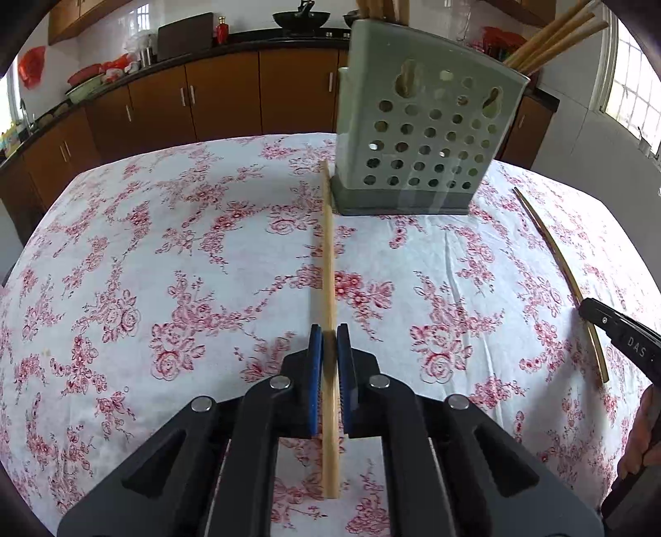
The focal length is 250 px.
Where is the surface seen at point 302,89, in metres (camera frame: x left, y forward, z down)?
(0.134, 1.029, -0.883)

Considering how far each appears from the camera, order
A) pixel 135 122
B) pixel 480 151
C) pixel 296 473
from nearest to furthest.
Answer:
1. pixel 296 473
2. pixel 480 151
3. pixel 135 122

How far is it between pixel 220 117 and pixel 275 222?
1283 millimetres

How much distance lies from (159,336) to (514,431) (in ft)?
0.705

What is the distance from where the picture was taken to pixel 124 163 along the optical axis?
250 millimetres

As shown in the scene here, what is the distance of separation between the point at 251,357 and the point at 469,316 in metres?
0.131

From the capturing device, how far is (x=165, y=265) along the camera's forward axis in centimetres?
15.2

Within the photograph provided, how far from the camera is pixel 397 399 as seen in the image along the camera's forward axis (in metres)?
0.069

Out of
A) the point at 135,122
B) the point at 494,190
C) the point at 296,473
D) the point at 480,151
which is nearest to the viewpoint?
the point at 296,473

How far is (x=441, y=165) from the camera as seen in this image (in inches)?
6.82

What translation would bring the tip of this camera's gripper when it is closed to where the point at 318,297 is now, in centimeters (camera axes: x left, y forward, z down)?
(0.6, 1.7, -1.8)

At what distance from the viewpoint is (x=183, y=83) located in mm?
868

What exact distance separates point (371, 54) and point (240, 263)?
0.150 metres

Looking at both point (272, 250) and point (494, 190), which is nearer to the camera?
point (272, 250)

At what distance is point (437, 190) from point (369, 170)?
0.063 m

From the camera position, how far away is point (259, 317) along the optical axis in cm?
13.6

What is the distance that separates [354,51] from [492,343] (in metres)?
0.194

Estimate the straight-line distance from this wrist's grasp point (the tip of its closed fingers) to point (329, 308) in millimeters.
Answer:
16

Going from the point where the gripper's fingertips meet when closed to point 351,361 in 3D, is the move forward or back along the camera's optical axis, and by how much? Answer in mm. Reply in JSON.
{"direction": "back", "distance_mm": 40}

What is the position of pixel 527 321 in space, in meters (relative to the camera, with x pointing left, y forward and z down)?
(-0.145, 0.142, 0.039)

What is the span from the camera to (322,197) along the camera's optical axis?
20.7cm

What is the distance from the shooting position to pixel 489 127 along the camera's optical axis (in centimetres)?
14.3

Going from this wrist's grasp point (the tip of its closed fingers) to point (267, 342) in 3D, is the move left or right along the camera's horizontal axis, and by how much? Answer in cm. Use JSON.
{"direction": "left", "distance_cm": 3.2}

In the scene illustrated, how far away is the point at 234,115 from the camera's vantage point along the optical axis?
108.2 cm

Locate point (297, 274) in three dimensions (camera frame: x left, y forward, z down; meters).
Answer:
(0.020, 0.156, 0.004)

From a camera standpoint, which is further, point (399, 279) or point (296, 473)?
point (399, 279)

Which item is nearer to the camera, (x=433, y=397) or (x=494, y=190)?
(x=433, y=397)
